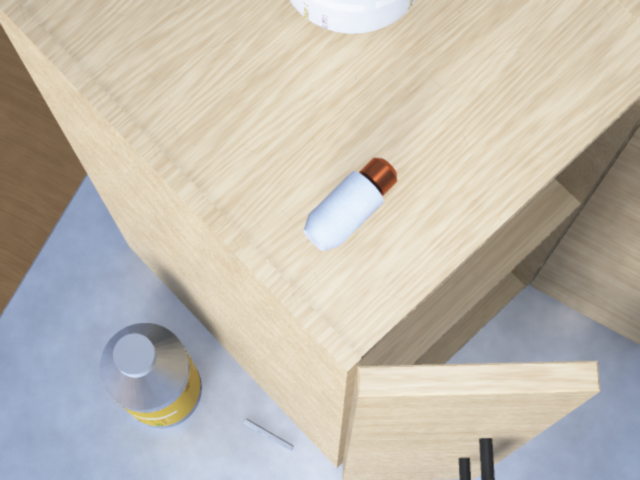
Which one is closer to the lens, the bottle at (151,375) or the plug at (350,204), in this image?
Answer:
plug
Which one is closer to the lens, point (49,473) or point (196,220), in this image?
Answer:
point (196,220)
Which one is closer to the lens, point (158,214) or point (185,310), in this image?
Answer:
point (158,214)
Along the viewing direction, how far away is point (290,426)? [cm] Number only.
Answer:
105.7
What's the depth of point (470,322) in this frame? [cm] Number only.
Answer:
107.1
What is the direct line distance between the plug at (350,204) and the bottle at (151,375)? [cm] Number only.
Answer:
39.5
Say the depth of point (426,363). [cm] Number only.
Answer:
106.2
